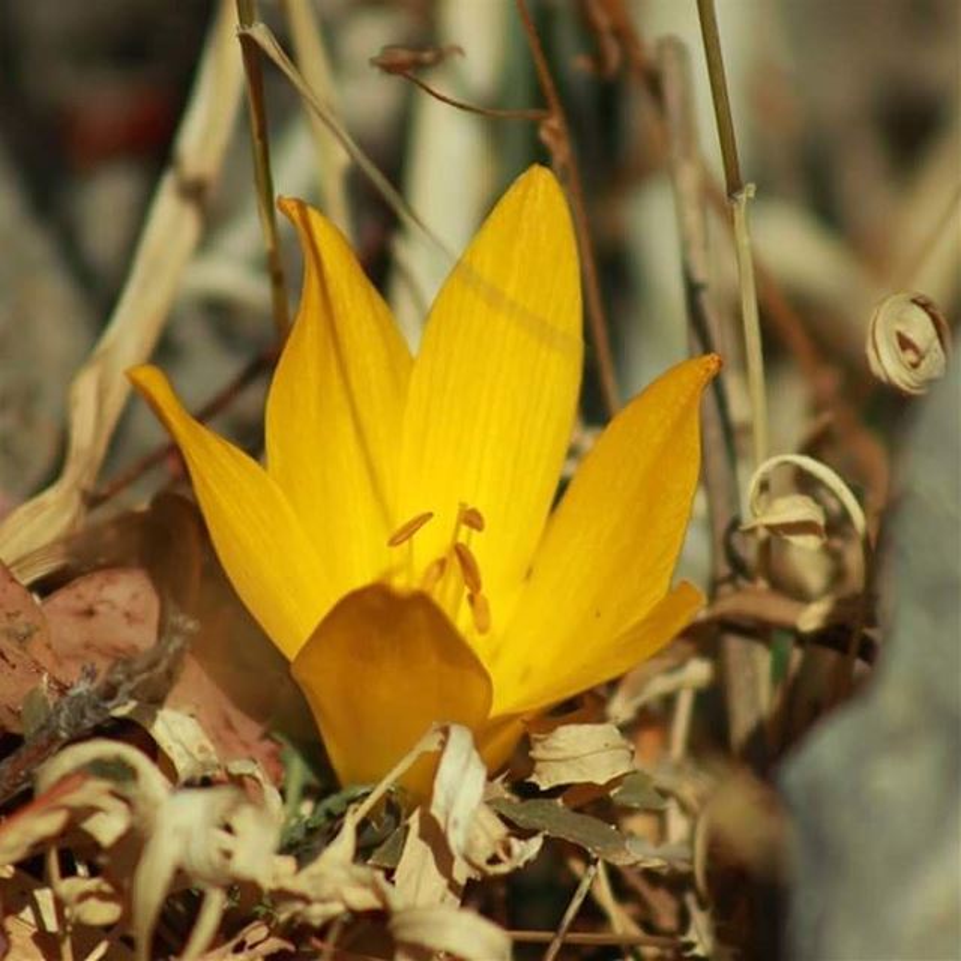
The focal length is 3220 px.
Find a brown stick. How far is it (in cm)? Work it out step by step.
Position in the image: (718, 406)
Opposite edges: (670, 39), (754, 760)
Apparent span = √((754 - 670)² + (760 - 39)²) = 726 px
True span ≈ 6.7 cm
Depth = focal length × true span / apparent span = 3220 × 6.7 / 726 = 29.7 cm
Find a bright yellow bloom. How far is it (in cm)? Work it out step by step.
Position in the image: (451, 496)
Opposite edges: (374, 780), (527, 171)
Apparent span = √((527 - 374)² + (780 - 171)²) = 628 px
True span ≈ 5.1 cm
Depth = focal length × true span / apparent span = 3220 × 5.1 / 628 = 26.1 cm
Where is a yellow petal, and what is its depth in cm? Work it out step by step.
Position in the image: (499, 383)
Opposite edges: (494, 626), (535, 167)
Apparent span = √((535 - 494)² + (626 - 167)²) = 461 px
True span ≈ 3.9 cm
Depth = focal length × true span / apparent span = 3220 × 3.9 / 461 = 27.2 cm
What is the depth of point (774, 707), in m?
0.284
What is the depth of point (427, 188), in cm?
35.5
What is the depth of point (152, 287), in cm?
31.0
